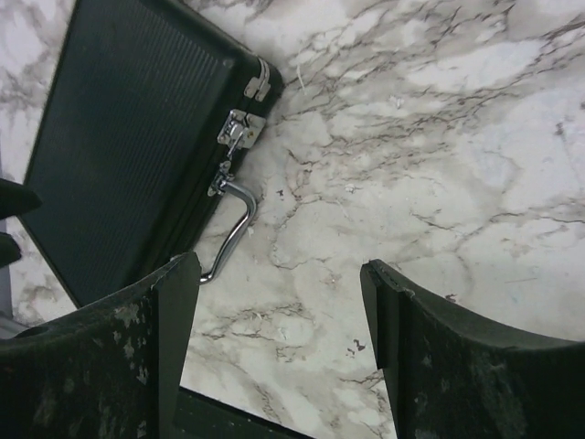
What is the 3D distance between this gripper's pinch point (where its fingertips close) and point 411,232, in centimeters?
13.5

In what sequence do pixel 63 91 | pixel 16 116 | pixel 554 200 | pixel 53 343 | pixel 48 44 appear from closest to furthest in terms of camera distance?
pixel 53 343, pixel 554 200, pixel 63 91, pixel 48 44, pixel 16 116

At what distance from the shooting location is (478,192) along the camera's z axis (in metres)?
0.228

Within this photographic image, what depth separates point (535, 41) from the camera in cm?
20.7

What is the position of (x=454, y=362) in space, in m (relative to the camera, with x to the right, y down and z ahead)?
(0.030, 0.027, 0.067)

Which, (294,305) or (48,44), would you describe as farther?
(48,44)

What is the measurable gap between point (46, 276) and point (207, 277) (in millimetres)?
327

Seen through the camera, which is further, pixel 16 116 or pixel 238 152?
pixel 16 116

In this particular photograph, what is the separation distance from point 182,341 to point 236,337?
0.223 metres

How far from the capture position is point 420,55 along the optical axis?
0.239 metres

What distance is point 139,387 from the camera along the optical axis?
9.5cm

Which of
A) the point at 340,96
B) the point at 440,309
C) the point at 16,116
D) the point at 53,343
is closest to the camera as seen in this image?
the point at 53,343

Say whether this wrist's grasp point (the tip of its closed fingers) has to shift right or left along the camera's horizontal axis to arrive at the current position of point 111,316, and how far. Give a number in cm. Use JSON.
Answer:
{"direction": "left", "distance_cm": 3.9}

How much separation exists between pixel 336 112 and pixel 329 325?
0.167m

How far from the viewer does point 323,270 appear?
0.948 ft

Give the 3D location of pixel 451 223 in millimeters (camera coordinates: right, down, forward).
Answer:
(104, 1, 238)

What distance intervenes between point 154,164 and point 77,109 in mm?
119

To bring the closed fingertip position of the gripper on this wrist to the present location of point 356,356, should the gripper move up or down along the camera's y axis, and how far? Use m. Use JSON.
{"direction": "down", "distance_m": 0.086}

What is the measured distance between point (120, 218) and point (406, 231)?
0.240 m

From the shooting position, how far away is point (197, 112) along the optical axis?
0.257 meters

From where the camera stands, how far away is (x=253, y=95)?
0.864 feet

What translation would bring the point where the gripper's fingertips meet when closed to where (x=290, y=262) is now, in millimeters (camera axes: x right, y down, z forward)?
(2, 15, 154)

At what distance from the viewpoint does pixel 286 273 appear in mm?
306

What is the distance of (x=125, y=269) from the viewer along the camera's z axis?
1.029ft

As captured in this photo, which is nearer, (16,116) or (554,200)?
(554,200)

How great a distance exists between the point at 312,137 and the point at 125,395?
231mm

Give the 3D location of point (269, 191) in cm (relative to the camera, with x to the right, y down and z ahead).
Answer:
(-2.2, -2.6, 30.8)
